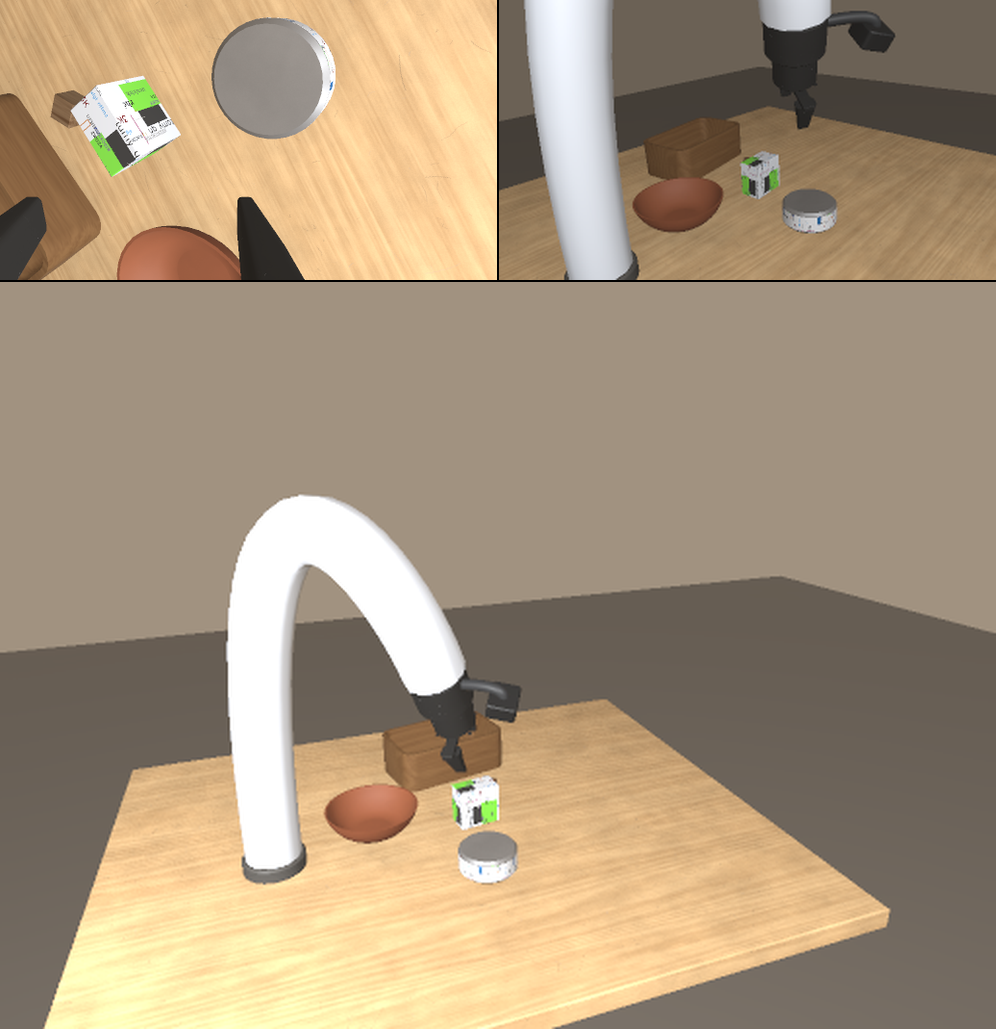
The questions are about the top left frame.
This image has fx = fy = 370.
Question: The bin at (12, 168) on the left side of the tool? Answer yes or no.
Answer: yes

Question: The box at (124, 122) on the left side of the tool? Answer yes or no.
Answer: yes

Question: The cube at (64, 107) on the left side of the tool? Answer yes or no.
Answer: yes

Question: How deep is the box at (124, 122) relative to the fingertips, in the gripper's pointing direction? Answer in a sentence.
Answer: Depth-wise, along the approach, the box at (124, 122) lies in front of the fingers by 15.7 centimetres.

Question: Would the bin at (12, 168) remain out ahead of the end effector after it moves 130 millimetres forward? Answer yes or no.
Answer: yes

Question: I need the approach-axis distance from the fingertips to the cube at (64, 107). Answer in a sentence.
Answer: Depth-wise, along the approach, the cube at (64, 107) lies in front of the fingers by 22.6 centimetres.

